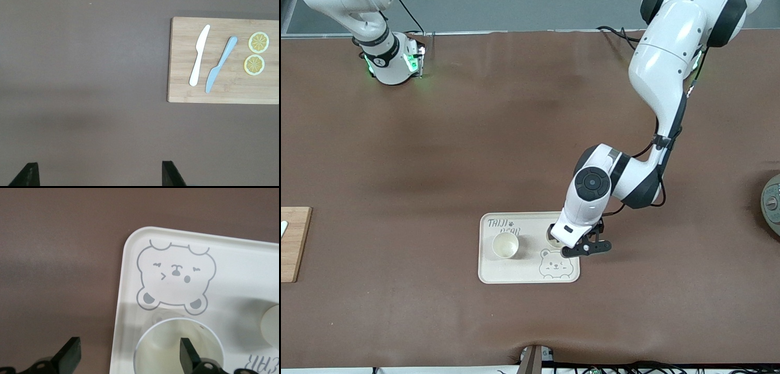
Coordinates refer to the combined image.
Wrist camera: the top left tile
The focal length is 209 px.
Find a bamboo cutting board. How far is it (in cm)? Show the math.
Position in the image: (225, 62)
Opposite edges: (224, 103), (228, 18)
Size in the image = sqrt((228 - 224)^2 + (103 - 18)^2) = 85 px
Actual size: about 23.8 cm
Depth = focal length * actual size / size in the image = 209 * 23.8 / 85 = 58.5 cm
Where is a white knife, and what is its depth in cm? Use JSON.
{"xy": [199, 56], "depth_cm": 58.0}
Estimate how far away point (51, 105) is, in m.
0.603
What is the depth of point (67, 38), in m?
0.583
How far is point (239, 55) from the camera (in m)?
0.585
